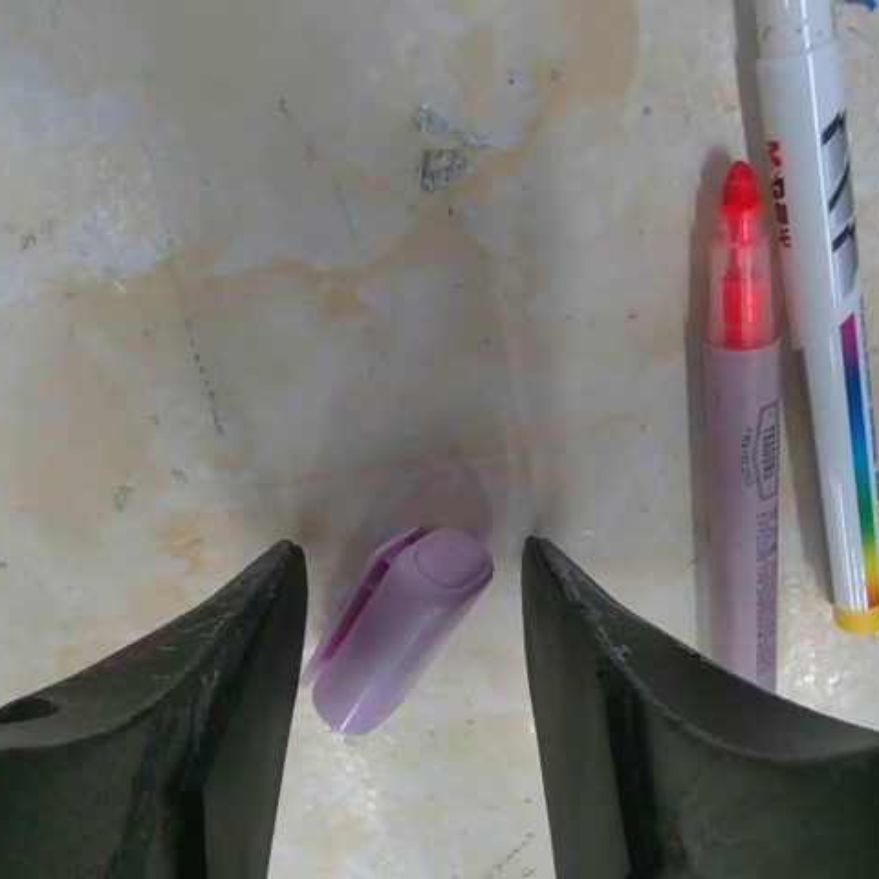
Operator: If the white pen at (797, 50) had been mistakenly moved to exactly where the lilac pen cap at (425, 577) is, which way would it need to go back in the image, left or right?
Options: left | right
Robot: right
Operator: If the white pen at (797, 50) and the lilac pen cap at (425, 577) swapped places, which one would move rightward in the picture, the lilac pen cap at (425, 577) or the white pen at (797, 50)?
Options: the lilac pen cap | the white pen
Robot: the lilac pen cap
